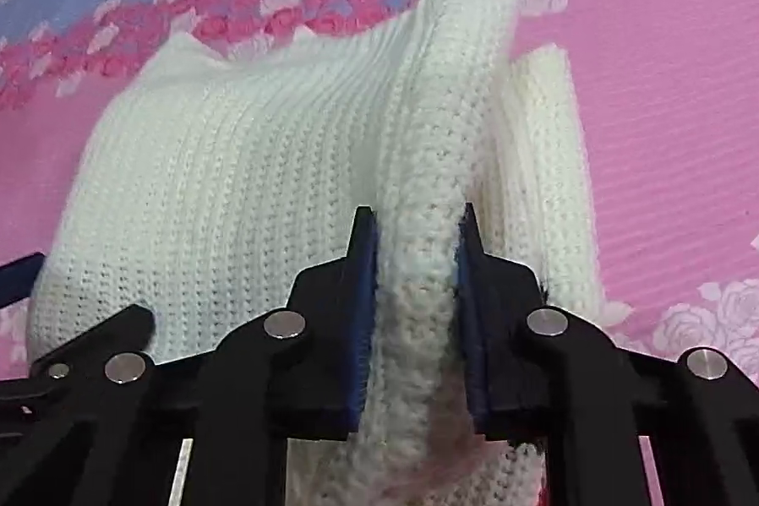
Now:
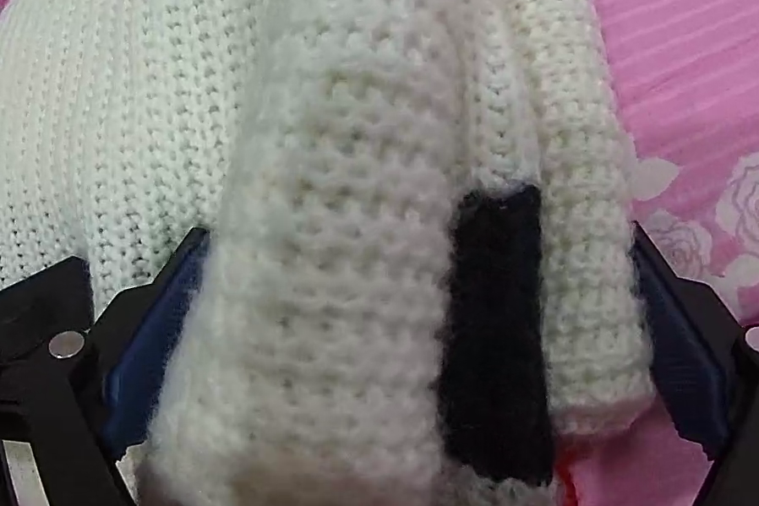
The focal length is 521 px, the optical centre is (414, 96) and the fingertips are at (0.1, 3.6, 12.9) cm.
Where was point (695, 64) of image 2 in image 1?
[650, 247]
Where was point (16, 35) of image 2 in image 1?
[135, 138]
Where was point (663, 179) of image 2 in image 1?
[621, 315]
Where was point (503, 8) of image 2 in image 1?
[530, 202]
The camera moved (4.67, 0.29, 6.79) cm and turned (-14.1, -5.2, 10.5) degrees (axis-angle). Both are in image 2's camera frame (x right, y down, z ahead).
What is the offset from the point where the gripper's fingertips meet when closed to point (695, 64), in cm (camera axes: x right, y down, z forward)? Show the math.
Match in image 1: (650, 247)
Lens distortion: too large to triangulate
Depth ≈ 12.1 cm
Right of the camera ≈ 7.3 cm
Down from the camera ≈ -0.8 cm
From the fingertips = (right, down, depth) - fingertips = (7.3, -0.8, 12.1) - (0.1, 3.6, 12.9) = (7.2, -4.4, -0.8) cm
If I closed now, would that point be between the fingertips? no
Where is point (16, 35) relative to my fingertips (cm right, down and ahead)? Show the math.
Match in image 1: (135, 138)
Lens distortion: too large to triangulate
Depth ≈ 15.0 cm
Right of the camera ≈ -14.7 cm
Down from the camera ≈ -2.3 cm
From the fingertips = (right, down, depth) - fingertips = (-14.7, -2.3, 15.0) - (0.1, 3.6, 12.9) = (-14.8, -5.9, 2.1) cm
If I closed now, would that point be between the fingertips? no
